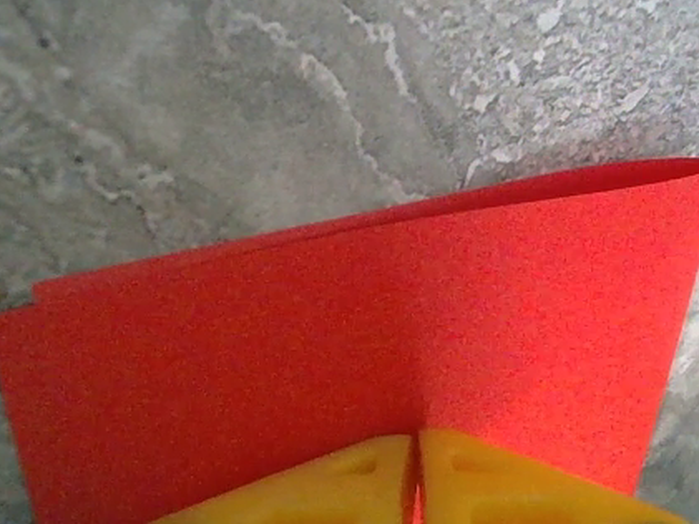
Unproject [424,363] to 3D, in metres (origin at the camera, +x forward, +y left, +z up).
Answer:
(0.084, -0.010, -0.013)

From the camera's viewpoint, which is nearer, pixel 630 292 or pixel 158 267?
pixel 158 267

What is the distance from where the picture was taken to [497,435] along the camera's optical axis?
99 millimetres

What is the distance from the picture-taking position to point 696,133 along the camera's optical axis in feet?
0.337

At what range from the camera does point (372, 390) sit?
8.2 centimetres

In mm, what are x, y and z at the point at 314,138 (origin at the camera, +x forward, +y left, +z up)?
(67, 4, 13)

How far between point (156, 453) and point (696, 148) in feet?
0.308

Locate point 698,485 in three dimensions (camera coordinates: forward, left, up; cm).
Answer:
(16.0, -8.7, -5.6)

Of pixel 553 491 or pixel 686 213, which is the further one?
pixel 686 213

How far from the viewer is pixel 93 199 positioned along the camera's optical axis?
0.191 ft

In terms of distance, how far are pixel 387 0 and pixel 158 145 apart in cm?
2.7

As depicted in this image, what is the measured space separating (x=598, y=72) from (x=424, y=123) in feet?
0.098

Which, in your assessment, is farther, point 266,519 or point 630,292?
point 630,292

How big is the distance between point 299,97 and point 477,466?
1.90 inches

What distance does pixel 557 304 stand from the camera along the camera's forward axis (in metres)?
0.093

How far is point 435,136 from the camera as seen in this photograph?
7.5cm

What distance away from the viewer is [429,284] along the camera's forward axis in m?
0.079

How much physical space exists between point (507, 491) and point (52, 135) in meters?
0.057

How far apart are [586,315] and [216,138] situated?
64 millimetres

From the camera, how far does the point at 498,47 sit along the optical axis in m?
0.075

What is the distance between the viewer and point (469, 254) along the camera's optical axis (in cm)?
8.0
